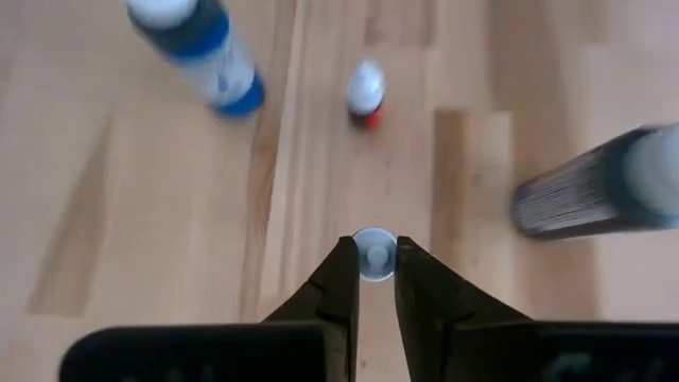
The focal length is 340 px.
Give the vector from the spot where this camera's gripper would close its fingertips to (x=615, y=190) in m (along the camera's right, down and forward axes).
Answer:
(0.078, -0.019, 0.003)

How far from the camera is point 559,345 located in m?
0.035

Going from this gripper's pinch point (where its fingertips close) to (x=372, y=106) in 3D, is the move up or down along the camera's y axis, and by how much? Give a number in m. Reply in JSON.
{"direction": "up", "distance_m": 0.061}

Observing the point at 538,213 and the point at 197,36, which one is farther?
the point at 538,213

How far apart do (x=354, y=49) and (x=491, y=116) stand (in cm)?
9.1

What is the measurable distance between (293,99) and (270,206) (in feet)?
0.215

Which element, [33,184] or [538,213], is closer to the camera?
[538,213]

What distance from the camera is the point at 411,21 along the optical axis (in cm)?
21.2

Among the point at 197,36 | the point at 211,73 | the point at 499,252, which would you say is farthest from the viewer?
the point at 499,252

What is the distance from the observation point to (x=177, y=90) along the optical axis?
209 mm

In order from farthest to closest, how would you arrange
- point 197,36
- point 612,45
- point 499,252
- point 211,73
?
point 612,45 > point 499,252 > point 211,73 > point 197,36

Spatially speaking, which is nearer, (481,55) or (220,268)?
(220,268)

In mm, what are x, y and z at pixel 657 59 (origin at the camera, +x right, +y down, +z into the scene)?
(183, -78, 200)

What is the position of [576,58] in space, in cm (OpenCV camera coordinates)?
(13.7, -7.9, 20.3)

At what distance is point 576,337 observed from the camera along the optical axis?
3.5cm

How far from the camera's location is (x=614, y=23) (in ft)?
0.677

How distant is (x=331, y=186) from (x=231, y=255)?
0.066m

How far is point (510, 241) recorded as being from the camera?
0.182 m

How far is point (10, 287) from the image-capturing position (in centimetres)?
18.7

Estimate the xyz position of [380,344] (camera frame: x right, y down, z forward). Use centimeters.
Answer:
(1.7, 7.7, 17.4)

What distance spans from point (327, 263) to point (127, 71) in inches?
8.11

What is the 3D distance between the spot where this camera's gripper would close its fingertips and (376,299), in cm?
7.9

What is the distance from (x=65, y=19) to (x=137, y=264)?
0.172m

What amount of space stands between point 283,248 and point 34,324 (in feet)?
0.457

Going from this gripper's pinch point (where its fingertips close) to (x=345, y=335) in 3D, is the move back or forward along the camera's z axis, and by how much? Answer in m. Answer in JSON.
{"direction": "back", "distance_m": 0.051}

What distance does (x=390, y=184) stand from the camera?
192mm

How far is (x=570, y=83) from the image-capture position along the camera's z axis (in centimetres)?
19.9
